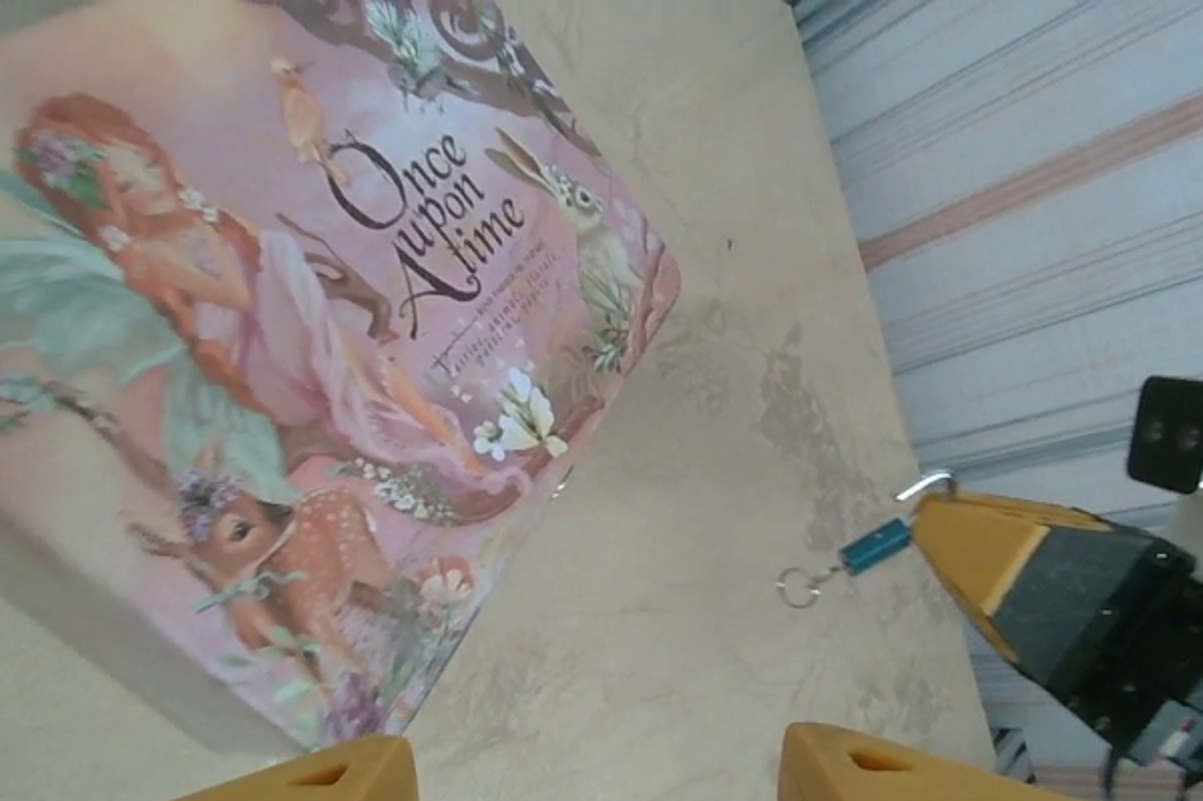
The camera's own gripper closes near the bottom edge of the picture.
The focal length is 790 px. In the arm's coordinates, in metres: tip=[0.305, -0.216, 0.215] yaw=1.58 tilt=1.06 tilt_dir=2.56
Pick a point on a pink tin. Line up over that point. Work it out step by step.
Pink tin: pixel (310, 342)
Going straight down, the gripper lands at: (117, 769)
Offset right in the picture ≈ 0.005 m
Offset up in the picture ≈ 0.108 m
Picture right, in the arm's axes = (cos(yaw), sin(yaw)) = (cos(1.58), sin(1.58)) = (-0.009, 1.000)
Picture up, in the arm's axes = (-sin(yaw), cos(yaw)) = (-1.000, -0.009)
Move = offset right * picture right + offset up * picture up = 0.005 * (-0.009, 1.000) + 0.108 * (-1.000, -0.009) = (-0.108, 0.004) m
Target = tip + move = (0.305, -0.216) + (-0.108, 0.004) = (0.197, -0.212) m
Distance to move = sqrt((-0.108)^2 + 0.004^2) = 0.108 m
Already lined up (within 0.02 m)? 0.108 >= 0.02, so no
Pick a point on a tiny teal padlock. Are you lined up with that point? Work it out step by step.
Tiny teal padlock: pixel (878, 545)
Going straight down, the gripper lands at: (117, 769)
Offset right in the picture ≈ 0.208 m
Offset up in the picture ≈ 0.081 m
Picture right, in the arm's axes = (cos(yaw), sin(yaw)) = (cos(1.58), sin(1.58)) = (-0.009, 1.000)
Picture up, in the arm's axes = (-sin(yaw), cos(yaw)) = (-1.000, -0.009)
Move = offset right * picture right + offset up * picture up = 0.208 * (-0.009, 1.000) + 0.081 * (-1.000, -0.009) = (-0.083, 0.207) m
Target = tip + move = (0.305, -0.216) + (-0.083, 0.207) = (0.222, -0.009) m
Distance to move = sqrt((-0.083)^2 + 0.207^2) = 0.223 m
Lined up (within 0.02 m)? 0.223 >= 0.02, so no
